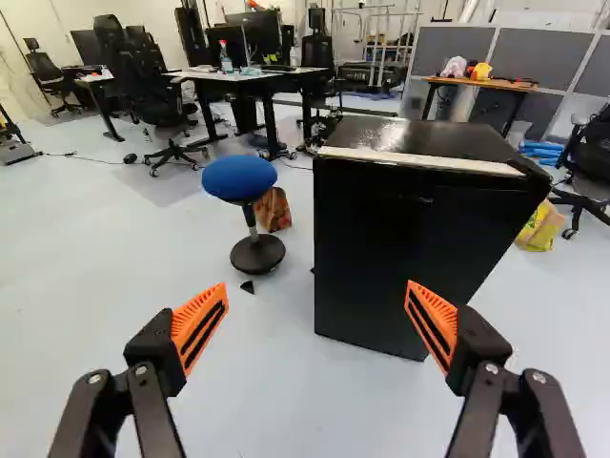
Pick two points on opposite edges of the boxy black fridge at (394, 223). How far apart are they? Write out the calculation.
Actual span ≈ 53.8 cm
Edge pixels: (312, 163), (480, 287)
Span in pixels = sqrt((480 - 312)^2 + (287 - 163)^2) = 209 px
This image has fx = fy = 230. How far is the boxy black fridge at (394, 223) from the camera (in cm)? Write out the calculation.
Depth = focal length * actual span / span in pixels = 230 * 53.8 / 209 = 59.2 cm
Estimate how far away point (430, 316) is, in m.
0.14
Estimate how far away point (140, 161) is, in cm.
258.9
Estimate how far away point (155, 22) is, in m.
4.30
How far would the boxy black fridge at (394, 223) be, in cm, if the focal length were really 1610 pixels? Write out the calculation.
Depth = focal length * actual span / span in pixels = 1610 * 53.8 / 209 = 414.4 cm
